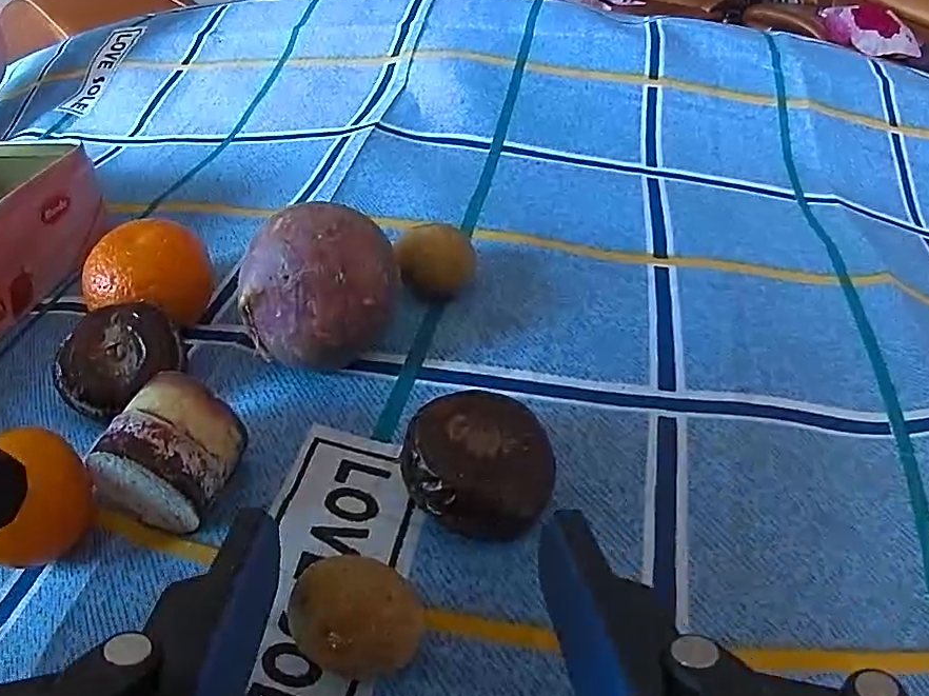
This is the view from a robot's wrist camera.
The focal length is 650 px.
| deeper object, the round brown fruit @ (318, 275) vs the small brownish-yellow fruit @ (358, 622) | The round brown fruit |
